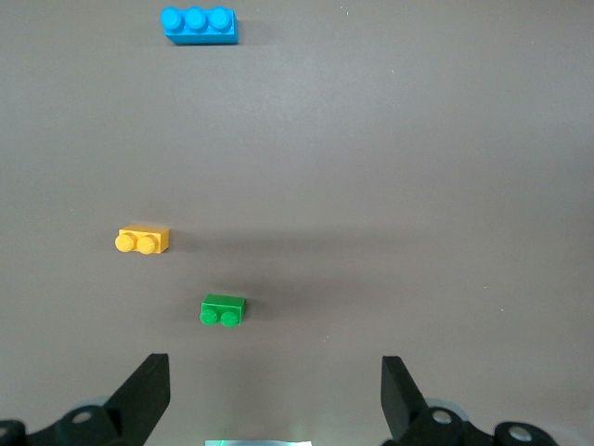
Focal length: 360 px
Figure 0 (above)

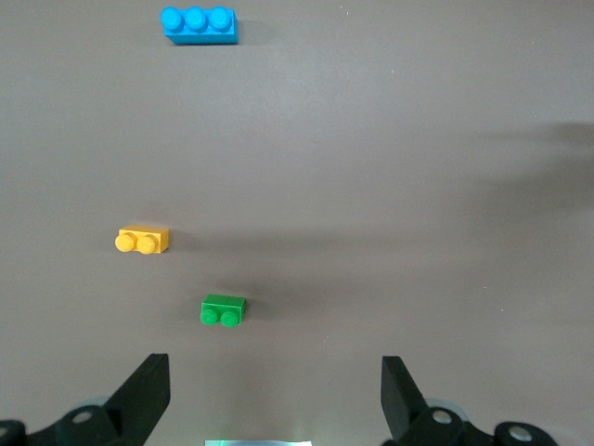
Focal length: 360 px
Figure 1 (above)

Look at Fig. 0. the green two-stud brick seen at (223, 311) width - 5 centimeters.
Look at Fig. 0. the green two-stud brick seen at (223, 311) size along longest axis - 7 centimeters.
